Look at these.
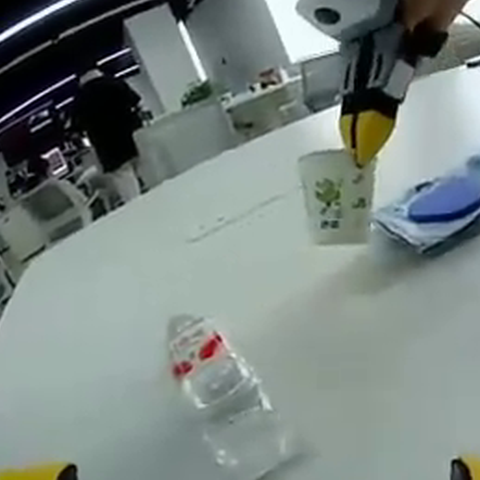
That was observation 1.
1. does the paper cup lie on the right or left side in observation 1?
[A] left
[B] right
B
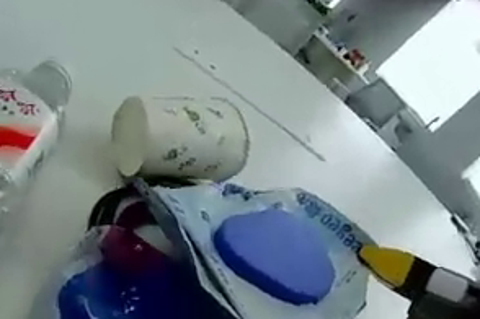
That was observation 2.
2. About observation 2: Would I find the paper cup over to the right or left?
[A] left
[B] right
A
